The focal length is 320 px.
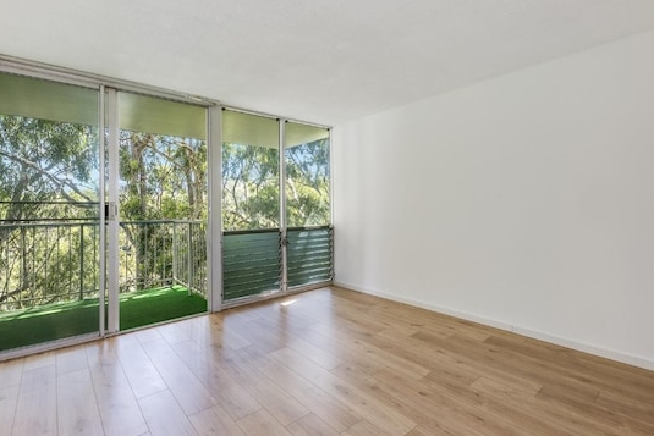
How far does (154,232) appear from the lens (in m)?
4.04

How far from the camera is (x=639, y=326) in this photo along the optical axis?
228 cm

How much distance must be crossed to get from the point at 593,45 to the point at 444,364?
2595 millimetres

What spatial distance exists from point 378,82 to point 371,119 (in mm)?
1106

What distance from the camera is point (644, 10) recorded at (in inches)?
78.4

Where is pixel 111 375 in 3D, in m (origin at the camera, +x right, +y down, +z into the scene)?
(-1.48, 1.08, 2.13)

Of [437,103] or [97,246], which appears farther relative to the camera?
[437,103]

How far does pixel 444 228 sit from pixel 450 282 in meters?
0.57

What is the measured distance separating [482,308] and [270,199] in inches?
106

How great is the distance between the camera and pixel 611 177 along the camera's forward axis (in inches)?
93.9

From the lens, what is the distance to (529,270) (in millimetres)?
2803

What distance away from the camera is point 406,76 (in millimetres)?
2888

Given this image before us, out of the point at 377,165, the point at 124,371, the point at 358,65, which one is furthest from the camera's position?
the point at 377,165

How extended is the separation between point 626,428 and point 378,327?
1708 mm

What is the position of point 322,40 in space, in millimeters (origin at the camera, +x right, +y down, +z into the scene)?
(-37, -1256, 2234)

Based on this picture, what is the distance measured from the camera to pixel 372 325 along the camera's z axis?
10.0ft

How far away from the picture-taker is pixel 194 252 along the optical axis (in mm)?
4125

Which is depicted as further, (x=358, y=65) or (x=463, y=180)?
(x=463, y=180)

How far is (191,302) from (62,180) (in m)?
1.89

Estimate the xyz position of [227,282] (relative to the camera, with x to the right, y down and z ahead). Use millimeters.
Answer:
(-1167, 760, 3676)

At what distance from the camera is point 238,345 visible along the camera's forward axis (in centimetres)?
262

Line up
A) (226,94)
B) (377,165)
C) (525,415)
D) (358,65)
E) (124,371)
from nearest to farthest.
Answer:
1. (525,415)
2. (124,371)
3. (358,65)
4. (226,94)
5. (377,165)
